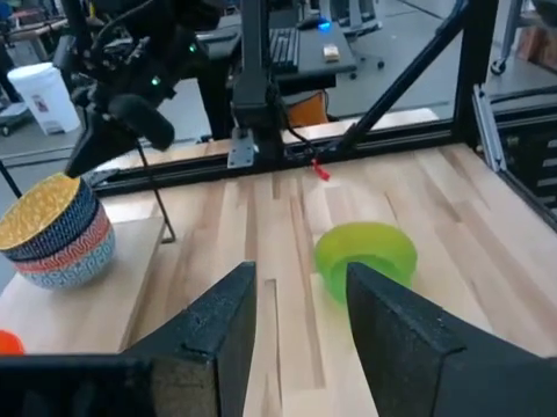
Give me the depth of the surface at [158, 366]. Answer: 3.5 cm.
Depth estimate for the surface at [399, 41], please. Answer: 425.8 cm.
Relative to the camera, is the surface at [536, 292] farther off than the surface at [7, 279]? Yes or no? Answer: No.
